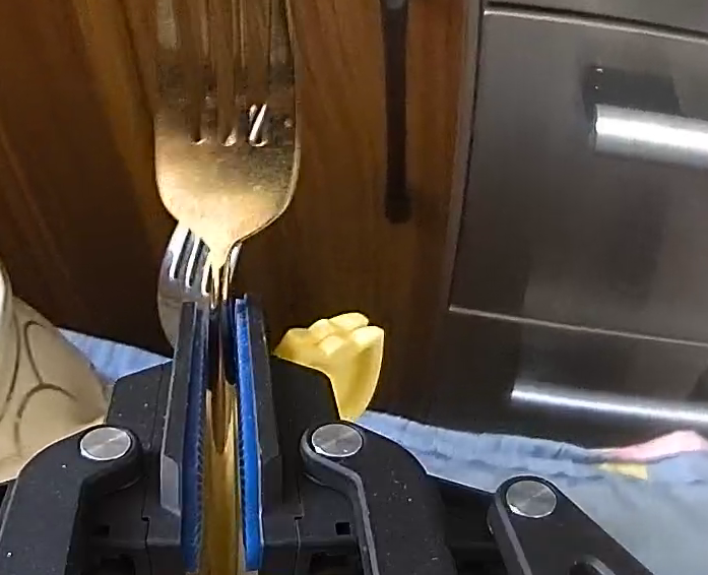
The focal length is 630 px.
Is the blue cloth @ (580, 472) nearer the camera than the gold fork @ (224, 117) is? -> no
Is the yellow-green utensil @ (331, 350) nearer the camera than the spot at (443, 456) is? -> yes
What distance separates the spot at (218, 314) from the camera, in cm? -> 11.9 centimeters
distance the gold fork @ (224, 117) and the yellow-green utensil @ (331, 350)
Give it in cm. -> 5.1 centimeters
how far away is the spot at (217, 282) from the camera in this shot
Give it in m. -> 0.126 meters
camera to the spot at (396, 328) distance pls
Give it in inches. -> 17.5 inches
